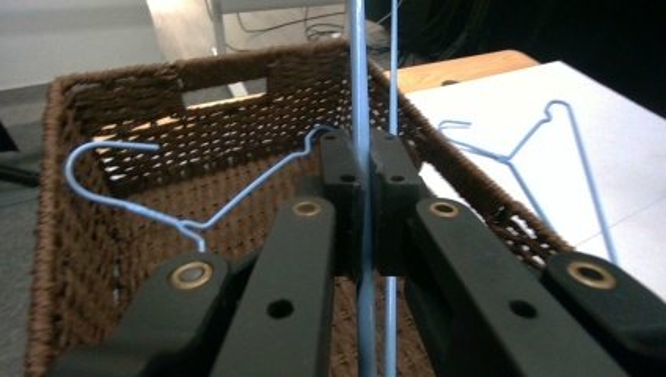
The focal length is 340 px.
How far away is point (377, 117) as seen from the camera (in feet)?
1.094

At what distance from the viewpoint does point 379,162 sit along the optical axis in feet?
0.313

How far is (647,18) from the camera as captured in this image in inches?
38.00

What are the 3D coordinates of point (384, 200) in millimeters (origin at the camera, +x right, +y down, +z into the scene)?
(13, 3, 86)

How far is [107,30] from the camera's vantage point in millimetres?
1387

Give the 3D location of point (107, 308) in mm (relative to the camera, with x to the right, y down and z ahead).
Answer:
(-150, 80, 225)

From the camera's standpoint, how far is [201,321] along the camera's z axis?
53mm

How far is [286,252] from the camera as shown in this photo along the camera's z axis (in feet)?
0.215

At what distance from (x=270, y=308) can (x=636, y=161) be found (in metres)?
0.595

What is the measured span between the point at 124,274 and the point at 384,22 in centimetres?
212.1

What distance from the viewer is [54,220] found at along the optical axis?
0.173 m

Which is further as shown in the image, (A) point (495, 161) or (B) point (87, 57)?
(B) point (87, 57)

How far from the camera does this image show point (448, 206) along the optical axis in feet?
0.263

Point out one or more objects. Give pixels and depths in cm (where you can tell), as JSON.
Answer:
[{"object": "blue wire", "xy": [360, 77]}, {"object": "basket", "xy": [54, 157], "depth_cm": 20.5}]

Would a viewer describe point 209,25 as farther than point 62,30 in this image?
Yes

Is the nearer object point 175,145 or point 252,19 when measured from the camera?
point 175,145

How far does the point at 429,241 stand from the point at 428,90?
1.665ft

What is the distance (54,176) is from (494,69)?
0.697 meters
